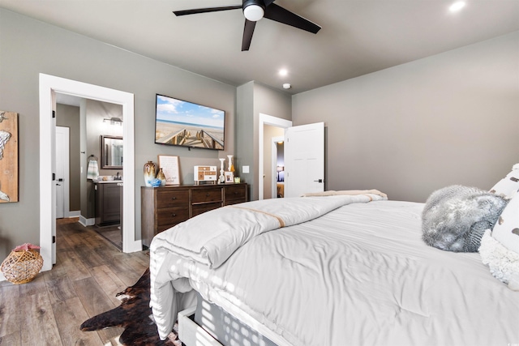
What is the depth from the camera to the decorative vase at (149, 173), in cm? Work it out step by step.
Edges: (149, 160), (149, 186)
Physical span across the line of sight: about 34.9 cm
Apparent span = 186 - 160 = 26 px
Focal length: about 240 px
Distance from the camera = focal length * physical span / apparent span = 240 * 34.9 / 26 = 322.2 cm
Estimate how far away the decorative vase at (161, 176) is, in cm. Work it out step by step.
Edges: (158, 168), (164, 185)
Physical span across the line of sight: about 25.1 cm
Apparent span = sqrt((164 - 158)^2 + (185 - 168)^2) = 18 px
Distance from the camera = focal length * physical span / apparent span = 240 * 25.1 / 18 = 334.7 cm
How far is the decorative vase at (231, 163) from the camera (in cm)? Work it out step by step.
Edges: (230, 154), (231, 171)
Physical span across the line of sight: about 30.3 cm
Apparent span = sqrt((231 - 230)^2 + (171 - 154)^2) = 17 px
Distance from the camera = focal length * physical span / apparent span = 240 * 30.3 / 17 = 427.8 cm
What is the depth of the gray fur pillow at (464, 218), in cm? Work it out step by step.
Edges: (421, 212), (502, 212)
Physical span across the line of sight: about 31.8 cm
Apparent span = 502 - 421 = 81 px
Distance from the camera = focal length * physical span / apparent span = 240 * 31.8 / 81 = 94.2 cm
